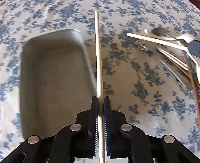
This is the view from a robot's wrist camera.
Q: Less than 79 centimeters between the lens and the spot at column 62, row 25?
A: yes
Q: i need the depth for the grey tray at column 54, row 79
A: ~25.9 centimeters
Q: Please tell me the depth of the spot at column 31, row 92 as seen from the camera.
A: ~23.2 centimeters
